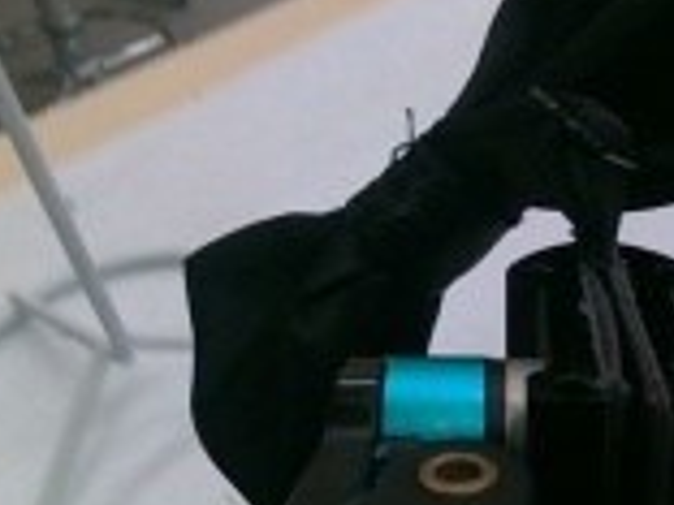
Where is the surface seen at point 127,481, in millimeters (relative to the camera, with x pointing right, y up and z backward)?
(-64, -72, -307)

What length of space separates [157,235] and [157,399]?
0.275ft

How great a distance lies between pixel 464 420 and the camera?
87mm

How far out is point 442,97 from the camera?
43.7 cm

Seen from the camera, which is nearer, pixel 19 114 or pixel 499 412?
pixel 499 412

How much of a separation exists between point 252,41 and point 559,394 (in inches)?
18.35

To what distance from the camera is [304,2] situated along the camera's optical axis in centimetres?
55.4

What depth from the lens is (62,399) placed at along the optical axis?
336 millimetres

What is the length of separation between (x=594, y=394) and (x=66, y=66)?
4.777ft

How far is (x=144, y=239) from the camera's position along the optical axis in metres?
0.391

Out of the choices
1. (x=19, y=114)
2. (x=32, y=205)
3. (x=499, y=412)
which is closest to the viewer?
(x=499, y=412)

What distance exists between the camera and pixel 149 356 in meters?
0.345

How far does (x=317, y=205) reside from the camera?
393mm

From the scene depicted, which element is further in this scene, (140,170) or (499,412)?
(140,170)

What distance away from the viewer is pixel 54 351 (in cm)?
35.3

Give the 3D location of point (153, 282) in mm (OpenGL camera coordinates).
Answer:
(-67, -12, -371)

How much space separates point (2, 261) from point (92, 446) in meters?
0.106
